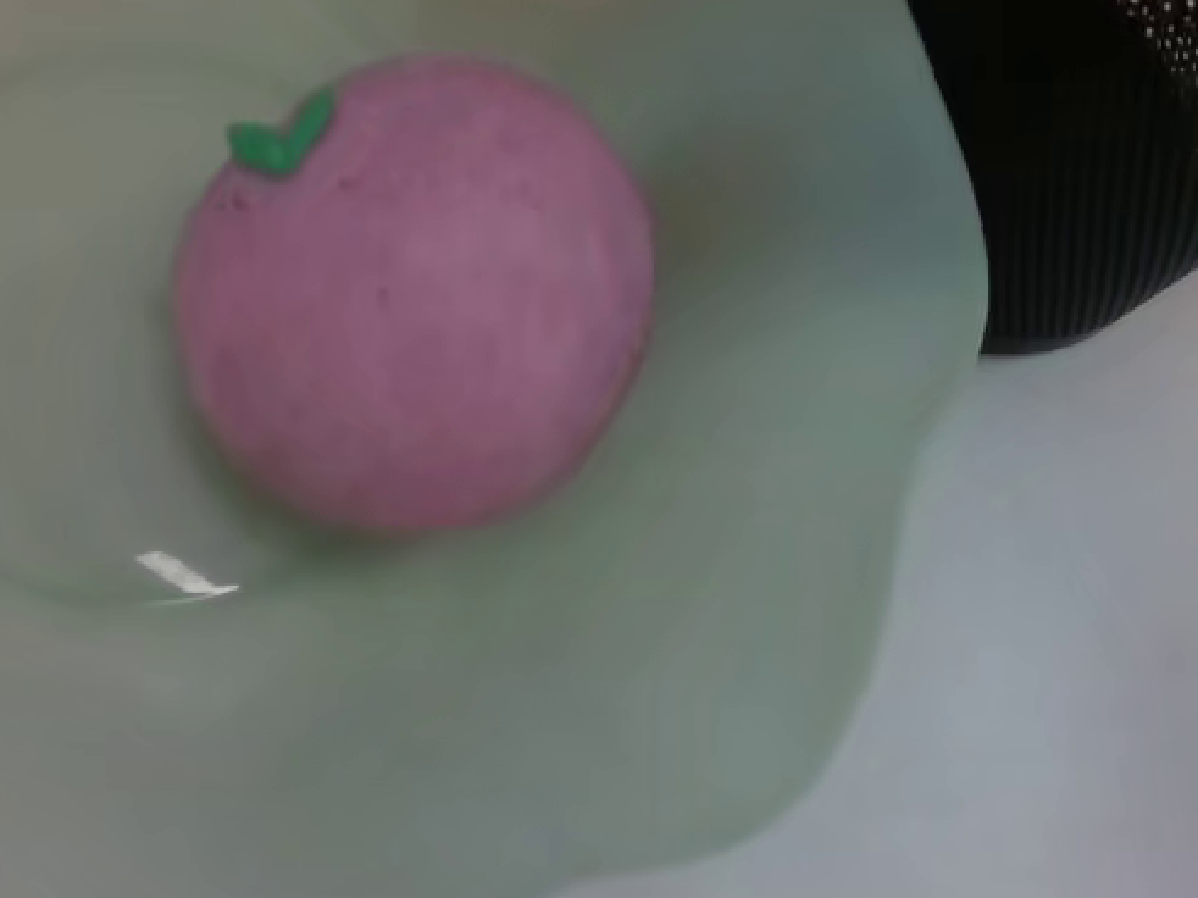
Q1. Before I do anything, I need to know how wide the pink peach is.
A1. approximately 2.5 inches

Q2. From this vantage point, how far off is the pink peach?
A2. approximately 7.2 inches

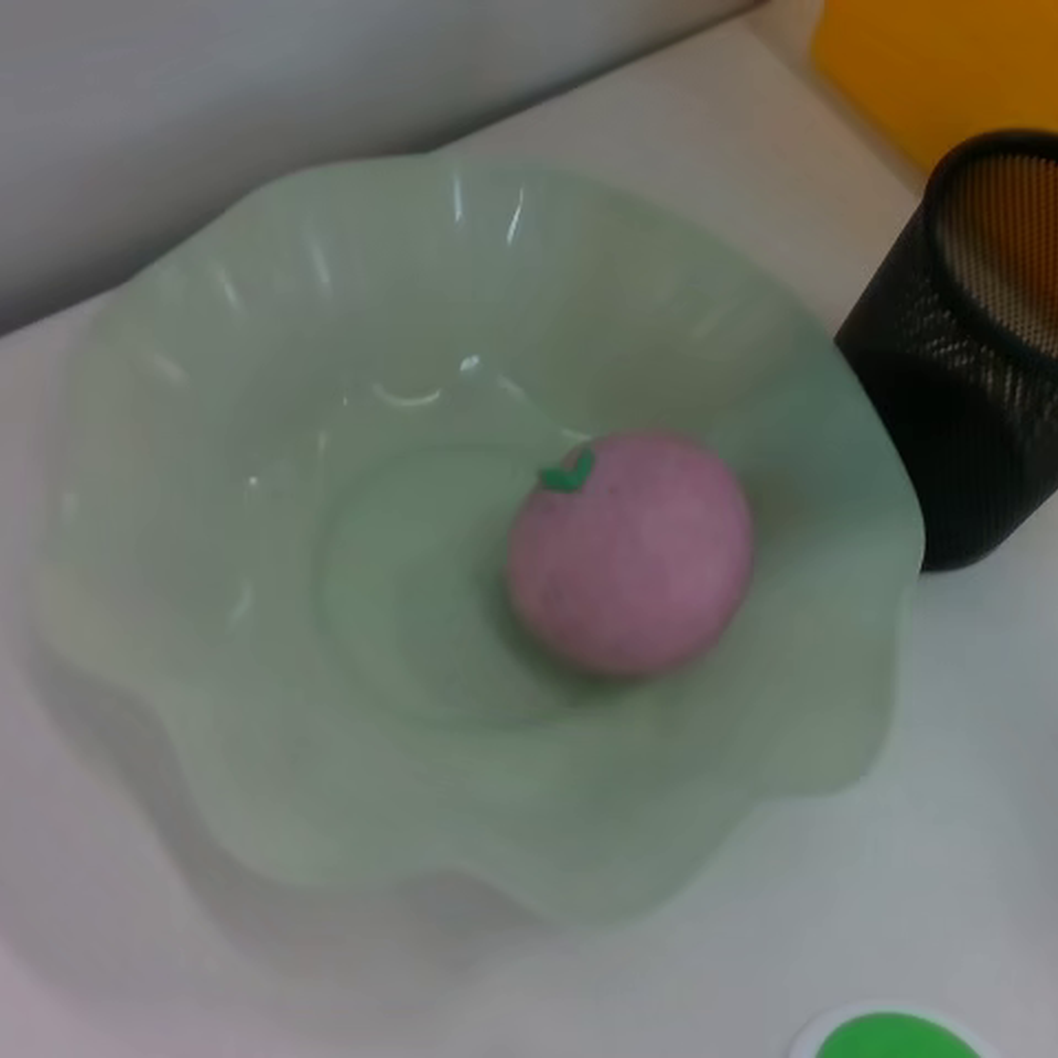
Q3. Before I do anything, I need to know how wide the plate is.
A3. approximately 8.4 inches

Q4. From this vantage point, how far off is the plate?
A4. approximately 14.1 inches

